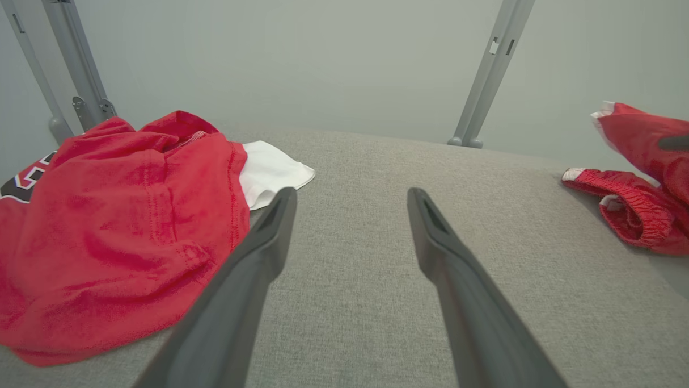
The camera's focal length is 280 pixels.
At what distance from the camera does the surface at <580, 305> appear (mm)? A rough figure will do.
=> 230
Please tell me the depth of the surface at <118, 40> as seen from the camera. [mm] A rough figure will do.
=> 627
Let me know the depth of the surface at <79, 244>. [mm] A rough figure will do.
=> 201
Does the surface at <552, 120> or the surface at <365, 275> sit farther from the camera?
=> surface at <552, 120>
Report the depth value at the surface at <509, 27>. [mm] A rough figure will do.
=> 597
I'd like to know the distance between the surface at <365, 275> and the surface at <552, 120>. [mm] A rough figure will do.
=> 784
